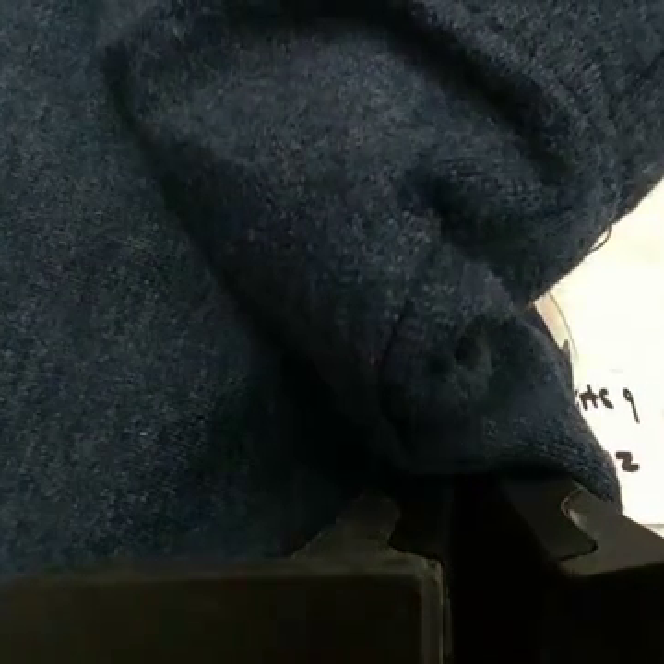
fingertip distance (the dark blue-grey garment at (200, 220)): 59 mm.
